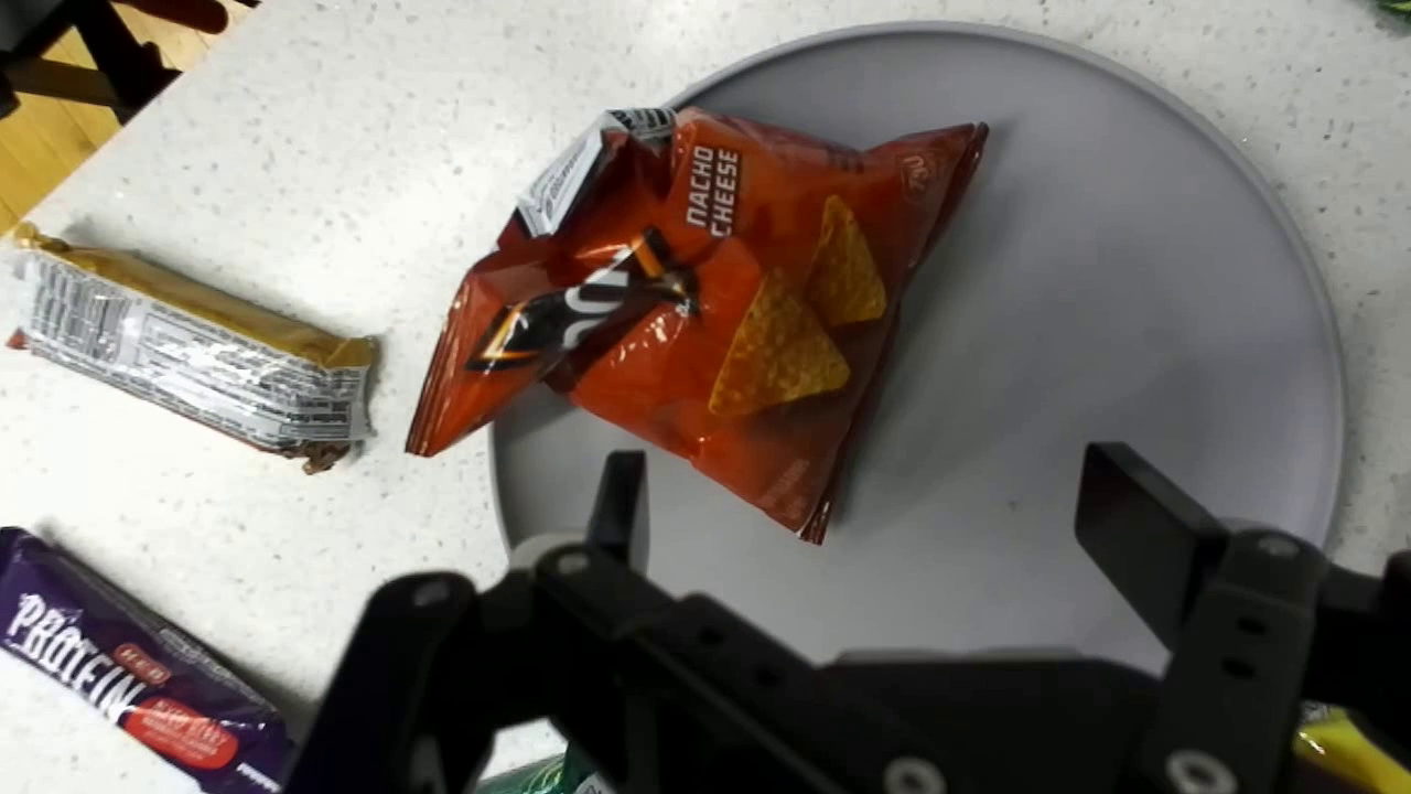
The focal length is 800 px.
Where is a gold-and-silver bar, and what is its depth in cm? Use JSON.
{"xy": [200, 342], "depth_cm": 25.9}
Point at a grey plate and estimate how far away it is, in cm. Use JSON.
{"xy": [1102, 330], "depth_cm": 25.4}
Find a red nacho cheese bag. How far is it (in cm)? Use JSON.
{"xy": [696, 321], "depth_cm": 20.7}
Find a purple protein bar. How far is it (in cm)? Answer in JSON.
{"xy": [133, 666], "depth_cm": 29.1}
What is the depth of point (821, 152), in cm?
20.4
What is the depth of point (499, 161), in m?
0.26
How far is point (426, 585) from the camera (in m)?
0.11
